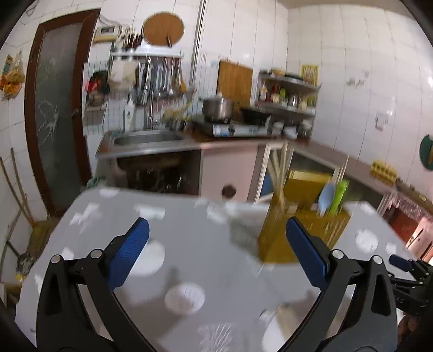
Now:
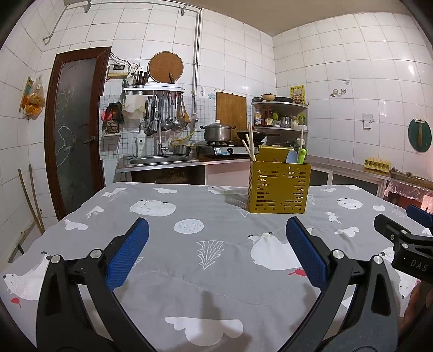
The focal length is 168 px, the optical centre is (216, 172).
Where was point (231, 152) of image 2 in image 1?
[232, 133]
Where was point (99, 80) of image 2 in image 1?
[84, 46]
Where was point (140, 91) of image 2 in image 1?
[130, 57]
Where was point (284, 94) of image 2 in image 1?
[295, 70]
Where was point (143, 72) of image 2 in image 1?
[136, 35]
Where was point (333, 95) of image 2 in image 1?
[349, 84]
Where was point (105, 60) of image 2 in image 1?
[93, 23]
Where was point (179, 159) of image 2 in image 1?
[172, 137]
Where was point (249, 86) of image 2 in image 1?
[257, 56]
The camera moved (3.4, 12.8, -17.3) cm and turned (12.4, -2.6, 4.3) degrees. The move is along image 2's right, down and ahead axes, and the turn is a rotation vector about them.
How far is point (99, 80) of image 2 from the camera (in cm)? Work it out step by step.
In image 1: (84, 46)
Lens distortion: too large to triangulate
Estimated depth ≈ 109.8 cm
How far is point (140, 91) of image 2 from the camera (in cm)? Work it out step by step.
In image 1: (130, 57)
Lens distortion: too large to triangulate
Estimated depth ≈ 126.3 cm
